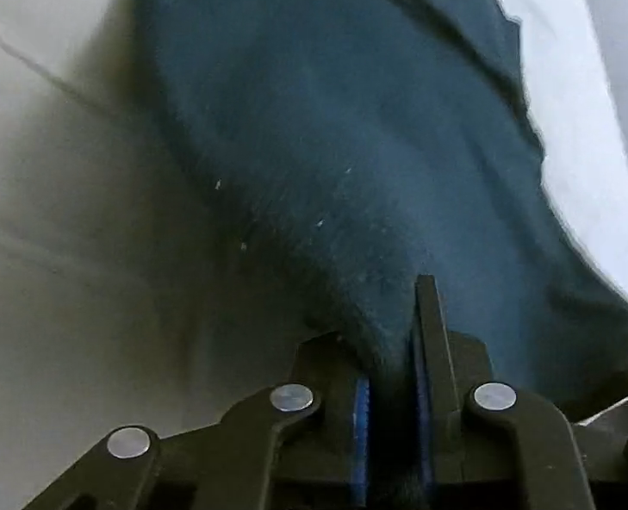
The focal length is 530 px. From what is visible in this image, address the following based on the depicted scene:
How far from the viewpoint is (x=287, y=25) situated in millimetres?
283

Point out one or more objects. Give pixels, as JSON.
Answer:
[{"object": "dark teal sweater", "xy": [339, 83]}]

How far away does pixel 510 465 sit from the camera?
73mm

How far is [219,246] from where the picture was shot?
216mm

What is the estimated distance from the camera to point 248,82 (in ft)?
0.80

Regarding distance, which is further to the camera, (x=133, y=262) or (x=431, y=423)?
(x=133, y=262)

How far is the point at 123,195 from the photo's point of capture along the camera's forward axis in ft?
0.61

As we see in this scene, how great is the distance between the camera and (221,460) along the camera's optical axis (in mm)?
74

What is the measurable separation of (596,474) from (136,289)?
0.518 ft

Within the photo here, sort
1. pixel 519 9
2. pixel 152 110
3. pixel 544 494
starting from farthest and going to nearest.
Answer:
pixel 519 9 > pixel 152 110 > pixel 544 494

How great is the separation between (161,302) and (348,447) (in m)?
0.12

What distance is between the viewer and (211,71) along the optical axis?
8.92 inches

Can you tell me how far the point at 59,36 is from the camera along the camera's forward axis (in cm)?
17.2

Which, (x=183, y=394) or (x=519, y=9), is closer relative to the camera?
(x=183, y=394)

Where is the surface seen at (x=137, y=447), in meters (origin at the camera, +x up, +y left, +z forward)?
(-0.031, 0.028, 0.076)

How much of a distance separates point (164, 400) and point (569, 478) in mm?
150

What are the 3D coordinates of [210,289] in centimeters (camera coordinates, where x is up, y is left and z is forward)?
(-1.4, 4.1, 20.8)

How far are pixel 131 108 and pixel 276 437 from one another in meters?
0.15
